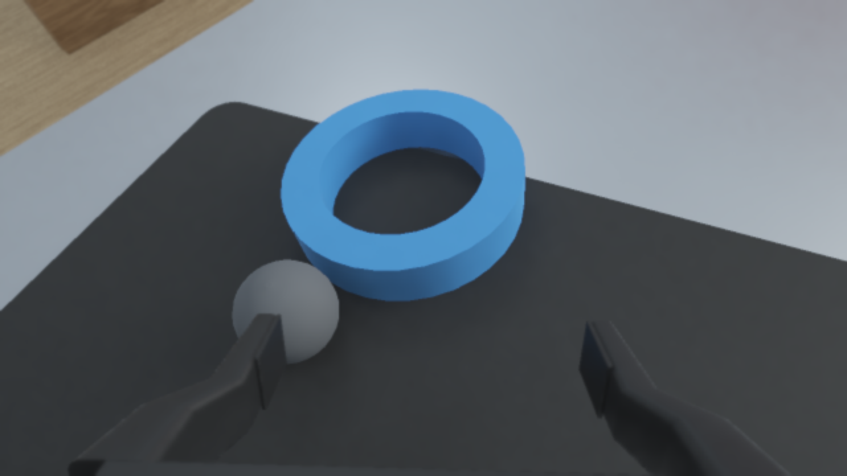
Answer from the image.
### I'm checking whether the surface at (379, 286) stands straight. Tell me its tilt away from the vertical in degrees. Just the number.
0

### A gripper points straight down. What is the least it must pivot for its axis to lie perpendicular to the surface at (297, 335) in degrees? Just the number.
64

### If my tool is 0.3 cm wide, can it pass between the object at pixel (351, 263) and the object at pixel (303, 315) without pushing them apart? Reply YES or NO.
YES.

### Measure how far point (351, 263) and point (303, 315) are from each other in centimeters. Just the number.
3.1

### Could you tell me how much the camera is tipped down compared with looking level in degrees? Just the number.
53

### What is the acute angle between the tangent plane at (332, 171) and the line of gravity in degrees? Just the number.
0

